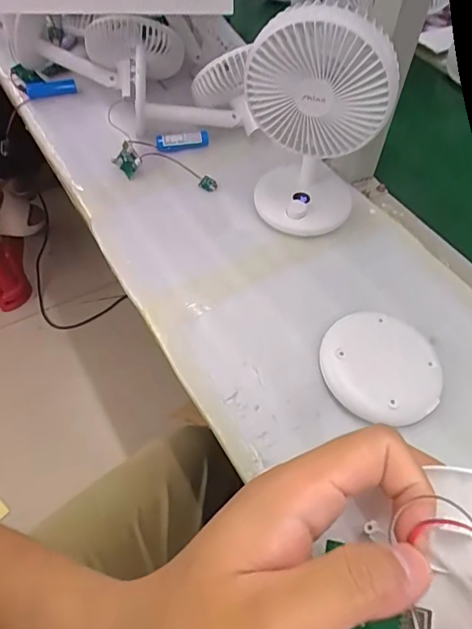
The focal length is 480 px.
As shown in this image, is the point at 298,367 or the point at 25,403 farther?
the point at 25,403

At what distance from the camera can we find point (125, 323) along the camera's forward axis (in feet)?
4.652

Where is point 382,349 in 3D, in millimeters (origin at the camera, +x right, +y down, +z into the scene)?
(131, 31, 426)

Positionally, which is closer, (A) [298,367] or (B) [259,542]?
(B) [259,542]

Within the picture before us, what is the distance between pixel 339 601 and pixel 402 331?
334 mm

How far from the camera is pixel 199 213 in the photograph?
576 millimetres

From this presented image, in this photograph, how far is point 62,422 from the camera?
1428 mm

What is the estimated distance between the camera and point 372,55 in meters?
0.361

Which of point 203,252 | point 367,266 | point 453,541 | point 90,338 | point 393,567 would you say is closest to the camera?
point 393,567

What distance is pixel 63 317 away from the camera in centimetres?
149.1

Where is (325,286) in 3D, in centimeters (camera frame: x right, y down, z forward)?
(8.8, -2.8, 47.3)

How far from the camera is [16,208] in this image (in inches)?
56.72

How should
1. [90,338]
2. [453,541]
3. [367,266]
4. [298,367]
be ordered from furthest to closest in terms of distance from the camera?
[90,338] → [367,266] → [298,367] → [453,541]

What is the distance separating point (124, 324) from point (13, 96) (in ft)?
2.450

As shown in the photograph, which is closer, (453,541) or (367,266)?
(453,541)

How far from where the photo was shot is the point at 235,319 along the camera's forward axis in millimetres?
466

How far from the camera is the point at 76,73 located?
71.9cm

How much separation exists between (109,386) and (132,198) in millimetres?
925

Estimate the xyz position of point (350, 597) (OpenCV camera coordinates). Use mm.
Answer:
(33, 82, 138)

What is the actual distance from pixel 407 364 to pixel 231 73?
0.376 m

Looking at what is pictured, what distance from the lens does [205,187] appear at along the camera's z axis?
58.0 cm

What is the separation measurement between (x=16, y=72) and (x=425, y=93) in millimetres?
617

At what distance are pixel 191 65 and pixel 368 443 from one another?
2.113ft
